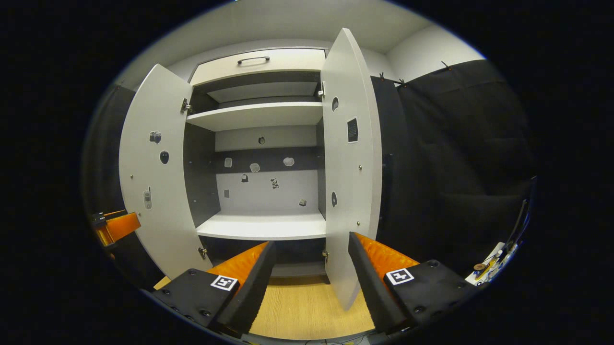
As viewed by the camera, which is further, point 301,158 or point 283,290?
point 301,158

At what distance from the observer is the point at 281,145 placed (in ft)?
2.321

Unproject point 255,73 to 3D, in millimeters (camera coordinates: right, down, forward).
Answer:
(-178, -398, 383)

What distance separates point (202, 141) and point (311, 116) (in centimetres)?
47.2

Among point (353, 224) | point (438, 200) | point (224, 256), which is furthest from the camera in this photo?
point (438, 200)

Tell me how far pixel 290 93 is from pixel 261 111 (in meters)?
0.282

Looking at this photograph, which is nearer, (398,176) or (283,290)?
(283,290)

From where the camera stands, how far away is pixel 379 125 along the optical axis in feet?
0.576

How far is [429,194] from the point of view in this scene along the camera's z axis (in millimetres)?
803

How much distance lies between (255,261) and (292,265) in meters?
0.569

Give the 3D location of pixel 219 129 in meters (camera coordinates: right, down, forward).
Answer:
(-0.413, -0.247, 0.597)

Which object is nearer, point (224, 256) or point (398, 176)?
point (224, 256)

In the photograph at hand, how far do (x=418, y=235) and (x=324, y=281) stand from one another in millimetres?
821

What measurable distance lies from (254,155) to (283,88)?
38.0cm

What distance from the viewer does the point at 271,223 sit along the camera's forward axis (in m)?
0.566

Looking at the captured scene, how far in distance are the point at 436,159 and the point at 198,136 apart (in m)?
1.322

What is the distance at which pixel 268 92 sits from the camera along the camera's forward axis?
593 mm

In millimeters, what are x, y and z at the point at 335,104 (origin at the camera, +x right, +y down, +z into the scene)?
(62, -185, 307)

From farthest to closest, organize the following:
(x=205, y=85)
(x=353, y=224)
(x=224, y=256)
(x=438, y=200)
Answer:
(x=438, y=200) > (x=224, y=256) > (x=205, y=85) > (x=353, y=224)

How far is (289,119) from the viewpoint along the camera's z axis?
56.3 centimetres

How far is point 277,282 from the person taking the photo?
1.681 feet

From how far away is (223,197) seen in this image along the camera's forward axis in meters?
0.687

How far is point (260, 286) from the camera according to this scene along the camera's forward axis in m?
0.080
